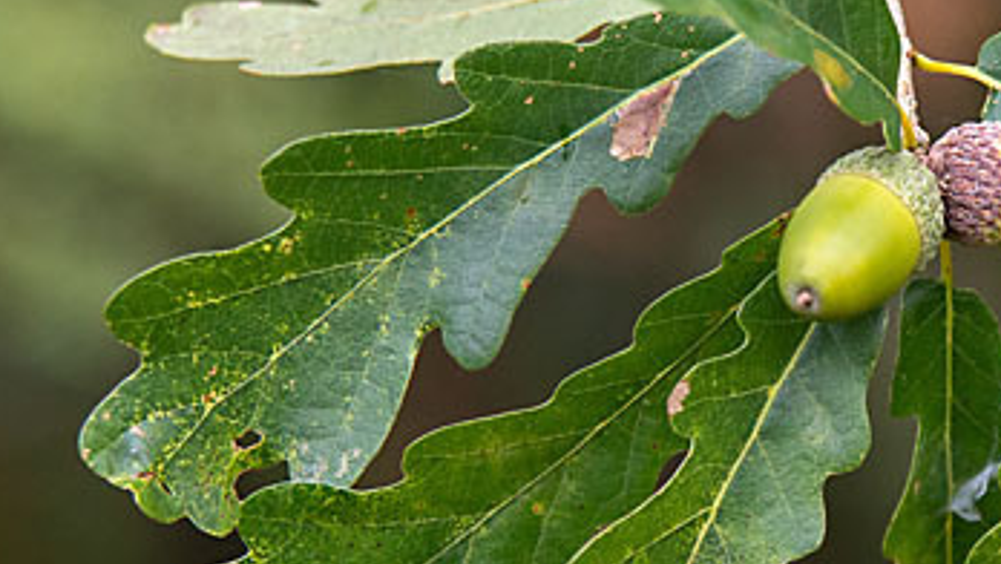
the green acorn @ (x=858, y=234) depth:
286 mm
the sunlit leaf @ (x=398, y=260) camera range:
299 mm
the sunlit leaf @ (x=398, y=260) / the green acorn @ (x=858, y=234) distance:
59 mm
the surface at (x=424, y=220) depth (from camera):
300 mm
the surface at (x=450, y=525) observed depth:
302 mm
